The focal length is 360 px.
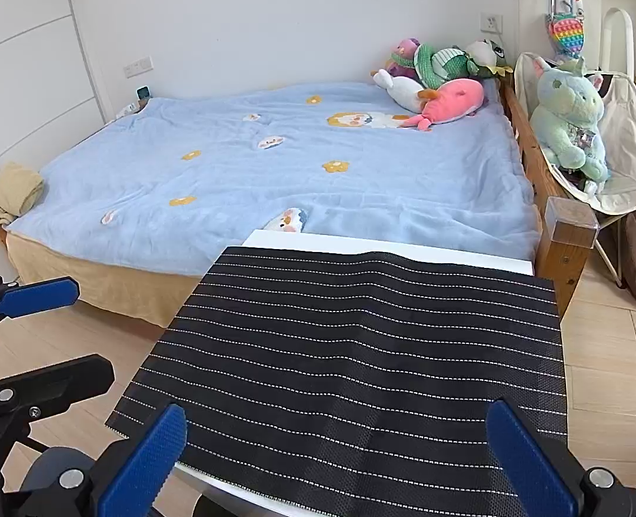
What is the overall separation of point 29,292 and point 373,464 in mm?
272

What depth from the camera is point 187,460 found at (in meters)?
0.266

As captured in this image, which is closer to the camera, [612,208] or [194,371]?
[194,371]

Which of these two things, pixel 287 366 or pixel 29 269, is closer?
pixel 287 366

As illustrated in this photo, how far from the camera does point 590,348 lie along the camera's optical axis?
0.774 metres

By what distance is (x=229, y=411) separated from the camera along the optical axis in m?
0.302

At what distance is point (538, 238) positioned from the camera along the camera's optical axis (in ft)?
1.503

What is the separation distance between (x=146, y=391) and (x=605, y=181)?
1273 millimetres

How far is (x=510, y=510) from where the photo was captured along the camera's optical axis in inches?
7.42

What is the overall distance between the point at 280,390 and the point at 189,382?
9.8 centimetres

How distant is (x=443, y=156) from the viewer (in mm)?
837

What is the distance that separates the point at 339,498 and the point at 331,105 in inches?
52.30

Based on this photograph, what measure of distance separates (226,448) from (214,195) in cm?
63.9

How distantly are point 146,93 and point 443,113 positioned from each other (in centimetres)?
169.6

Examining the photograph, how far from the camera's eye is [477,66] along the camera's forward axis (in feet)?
3.583

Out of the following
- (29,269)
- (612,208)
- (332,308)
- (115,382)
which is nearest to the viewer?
(332,308)

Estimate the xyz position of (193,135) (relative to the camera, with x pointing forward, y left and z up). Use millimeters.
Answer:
(1312, 488, 493)

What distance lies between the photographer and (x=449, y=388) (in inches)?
11.22

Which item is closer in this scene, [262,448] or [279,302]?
[262,448]

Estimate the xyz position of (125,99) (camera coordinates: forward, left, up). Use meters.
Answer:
(1.930, 1.225, 1.047)

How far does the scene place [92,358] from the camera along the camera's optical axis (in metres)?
0.121

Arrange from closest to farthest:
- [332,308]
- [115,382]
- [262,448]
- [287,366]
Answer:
[262,448] → [287,366] → [332,308] → [115,382]

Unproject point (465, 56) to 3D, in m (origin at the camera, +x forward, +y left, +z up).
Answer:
(1.101, -0.522, 0.758)
